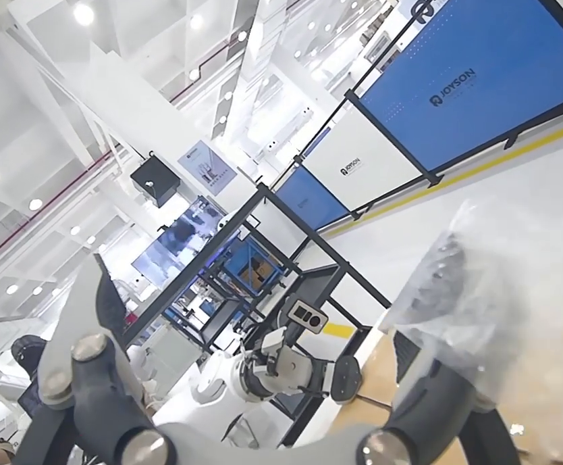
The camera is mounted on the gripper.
Q: how far point x=103, y=94 from point x=316, y=324
(Unit: m) Number only.
A: 4.05
Q: From the viewpoint of this shot, is point x=316, y=324 under 0.8 meters away? Answer yes or no.
A: Yes
Q: Between point x=340, y=163 and point x=170, y=124, what's the distance (m)? Number only.
A: 2.07
